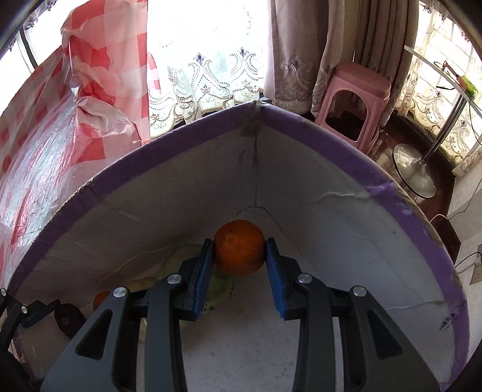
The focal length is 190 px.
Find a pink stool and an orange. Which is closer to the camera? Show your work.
Pink stool: pixel (369, 85), depth ~ 52.8 cm
Orange: pixel (238, 241), depth ~ 11.1 cm
Comparison: 11.1 < 52.8
Closer to the camera: orange
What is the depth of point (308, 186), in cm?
10.3
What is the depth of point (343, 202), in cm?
8.6
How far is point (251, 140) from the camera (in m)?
0.107
